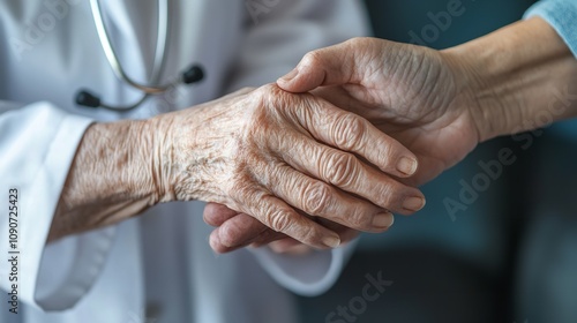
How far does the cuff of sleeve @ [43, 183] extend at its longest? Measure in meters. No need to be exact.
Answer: Maybe 0.14 meters.
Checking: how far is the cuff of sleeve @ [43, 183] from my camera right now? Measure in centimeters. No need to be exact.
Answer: Somewhere near 75 centimeters.
